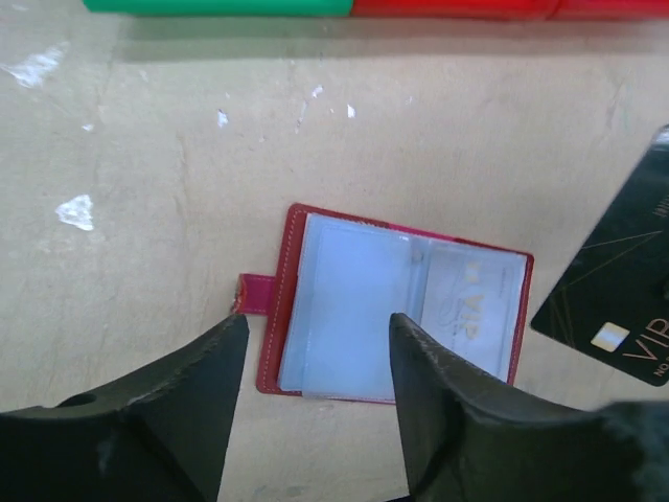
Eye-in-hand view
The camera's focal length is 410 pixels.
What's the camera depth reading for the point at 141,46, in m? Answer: 0.202
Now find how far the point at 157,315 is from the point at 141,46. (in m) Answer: 0.136
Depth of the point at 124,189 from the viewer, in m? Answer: 0.202
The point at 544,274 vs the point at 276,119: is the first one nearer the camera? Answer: No.
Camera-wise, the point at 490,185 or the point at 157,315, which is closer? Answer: point at 157,315
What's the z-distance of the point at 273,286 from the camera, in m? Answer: 0.220
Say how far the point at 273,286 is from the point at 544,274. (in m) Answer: 0.177
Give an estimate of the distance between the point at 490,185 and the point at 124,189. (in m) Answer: 0.210
